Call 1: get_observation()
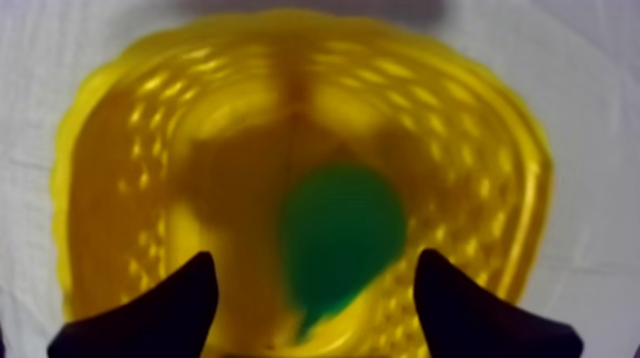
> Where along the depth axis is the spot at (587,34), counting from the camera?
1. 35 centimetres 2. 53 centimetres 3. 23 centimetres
3.
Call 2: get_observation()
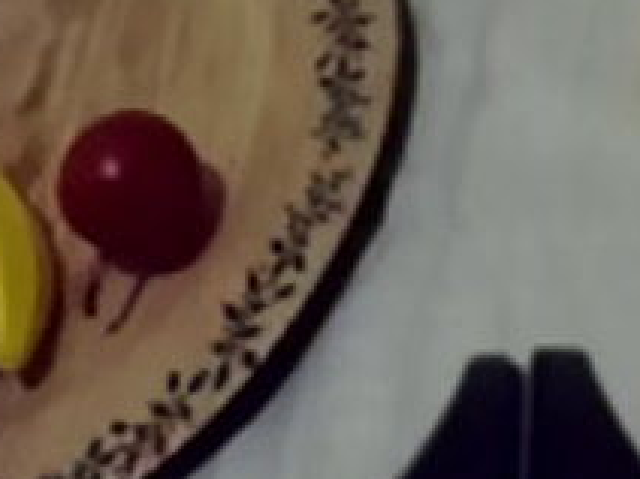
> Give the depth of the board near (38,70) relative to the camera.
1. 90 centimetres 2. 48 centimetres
2.
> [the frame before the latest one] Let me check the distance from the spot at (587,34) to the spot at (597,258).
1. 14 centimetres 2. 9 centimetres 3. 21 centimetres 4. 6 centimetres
3.
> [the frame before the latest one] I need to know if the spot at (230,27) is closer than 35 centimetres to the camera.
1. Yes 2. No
1.
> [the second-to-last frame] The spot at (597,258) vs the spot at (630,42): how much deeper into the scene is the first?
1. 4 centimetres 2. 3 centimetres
1.
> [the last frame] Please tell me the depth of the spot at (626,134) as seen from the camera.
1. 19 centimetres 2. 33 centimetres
2.
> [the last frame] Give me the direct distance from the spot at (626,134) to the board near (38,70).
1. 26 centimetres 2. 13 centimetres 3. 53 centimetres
1.
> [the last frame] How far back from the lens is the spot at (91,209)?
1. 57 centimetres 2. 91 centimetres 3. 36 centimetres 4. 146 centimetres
3.
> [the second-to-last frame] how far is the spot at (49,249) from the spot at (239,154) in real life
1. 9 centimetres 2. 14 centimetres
2.
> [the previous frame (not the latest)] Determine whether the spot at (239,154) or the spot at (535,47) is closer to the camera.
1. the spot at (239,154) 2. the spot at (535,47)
1.
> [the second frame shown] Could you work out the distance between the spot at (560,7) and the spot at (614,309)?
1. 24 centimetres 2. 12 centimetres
2.
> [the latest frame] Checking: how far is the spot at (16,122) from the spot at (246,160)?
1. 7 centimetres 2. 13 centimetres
2.
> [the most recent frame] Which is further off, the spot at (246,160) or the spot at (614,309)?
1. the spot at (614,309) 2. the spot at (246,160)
2.
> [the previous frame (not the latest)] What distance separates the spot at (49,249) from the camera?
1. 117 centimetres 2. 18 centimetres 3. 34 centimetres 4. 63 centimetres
2.
